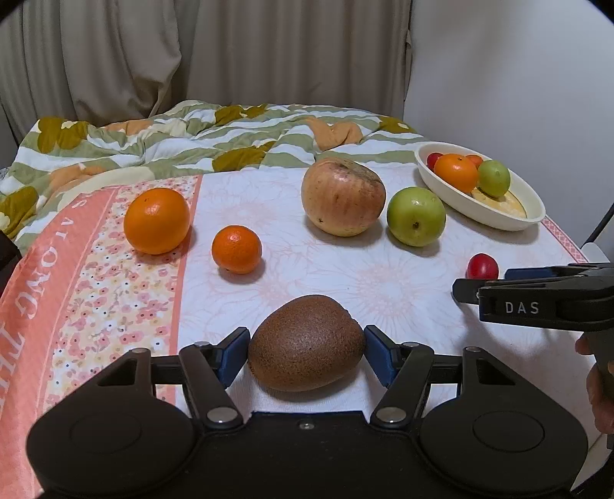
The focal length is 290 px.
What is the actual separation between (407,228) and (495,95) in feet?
3.05

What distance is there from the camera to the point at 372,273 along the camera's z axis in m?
0.22

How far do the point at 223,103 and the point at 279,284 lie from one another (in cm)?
135.7

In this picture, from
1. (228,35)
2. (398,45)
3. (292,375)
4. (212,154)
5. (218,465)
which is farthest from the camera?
(398,45)

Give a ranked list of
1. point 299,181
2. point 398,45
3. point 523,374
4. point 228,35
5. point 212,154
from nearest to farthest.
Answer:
point 523,374, point 299,181, point 212,154, point 228,35, point 398,45

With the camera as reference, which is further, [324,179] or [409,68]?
[409,68]

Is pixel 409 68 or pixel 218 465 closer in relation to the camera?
pixel 218 465

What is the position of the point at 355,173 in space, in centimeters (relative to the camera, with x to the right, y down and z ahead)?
(3.8, -7.3, 21.3)

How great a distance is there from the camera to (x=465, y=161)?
0.29 m

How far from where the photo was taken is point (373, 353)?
126 millimetres

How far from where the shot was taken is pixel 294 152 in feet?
2.27

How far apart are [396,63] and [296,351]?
1509mm

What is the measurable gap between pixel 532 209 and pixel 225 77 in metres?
1.37

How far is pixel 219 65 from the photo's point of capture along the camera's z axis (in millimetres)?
1050

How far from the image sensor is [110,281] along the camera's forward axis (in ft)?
0.64

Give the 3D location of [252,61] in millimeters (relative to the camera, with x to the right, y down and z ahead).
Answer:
(-258, -971, 1081)

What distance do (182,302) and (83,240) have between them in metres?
0.15

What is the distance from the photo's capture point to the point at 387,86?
1255 millimetres

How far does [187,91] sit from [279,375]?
141.6cm

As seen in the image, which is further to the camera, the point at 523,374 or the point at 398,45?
the point at 398,45

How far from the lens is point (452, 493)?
0.115ft

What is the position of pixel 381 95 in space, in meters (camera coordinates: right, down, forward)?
(0.402, -0.933, 1.313)

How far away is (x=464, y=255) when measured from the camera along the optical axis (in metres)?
0.25
